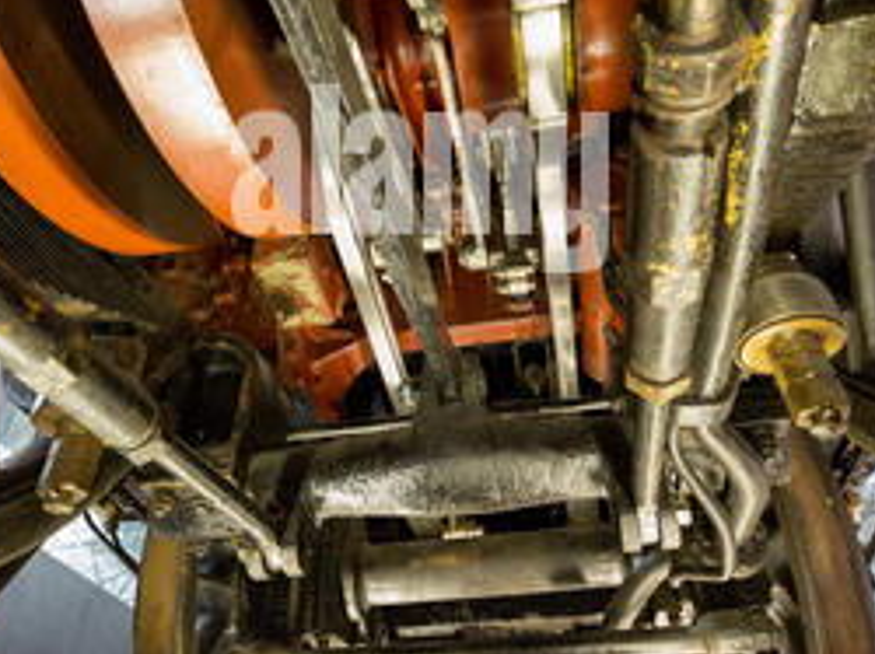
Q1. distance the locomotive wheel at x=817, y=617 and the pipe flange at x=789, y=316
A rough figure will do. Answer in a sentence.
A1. The distance is about 1.2 m.

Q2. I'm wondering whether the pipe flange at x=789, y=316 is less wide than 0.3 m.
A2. Yes

